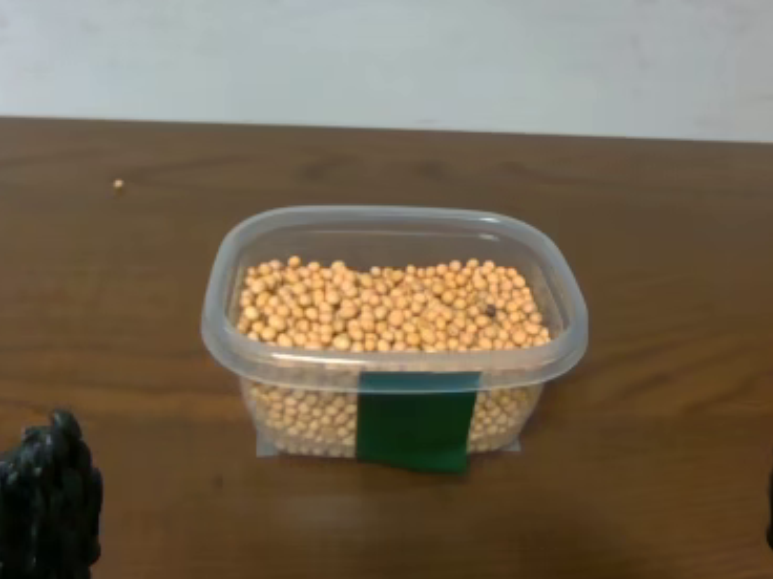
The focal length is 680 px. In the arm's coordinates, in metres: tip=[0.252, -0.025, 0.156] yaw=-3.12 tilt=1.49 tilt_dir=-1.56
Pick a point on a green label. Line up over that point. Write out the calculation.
Green label: pixel (412, 422)
Where the gripper would land: below the picture
Error right in the picture ≈ 0.006 m
Error up in the picture ≈ 0.134 m
Picture right, in the arm's axes = (cos(yaw), sin(yaw)) = (cos(-3.12), sin(-3.12)) = (-1.000, -0.022)
Picture up, in the arm's axes = (-sin(yaw), cos(yaw)) = (0.022, -1.000)
Move = error right × picture right + error up × picture up = 0.006 × (-1.000, -0.022) + 0.134 × (0.022, -1.000) = (-0.003, -0.134) m
New position = tip + move = (0.252, -0.025) + (-0.003, -0.134) = (0.249, -0.159) m
Distance to move = √((-0.003)² + (-0.134)²) = 0.134 m
Lined up before moving (within 0.02 m)? 0.134 ≥ 0.02, so no
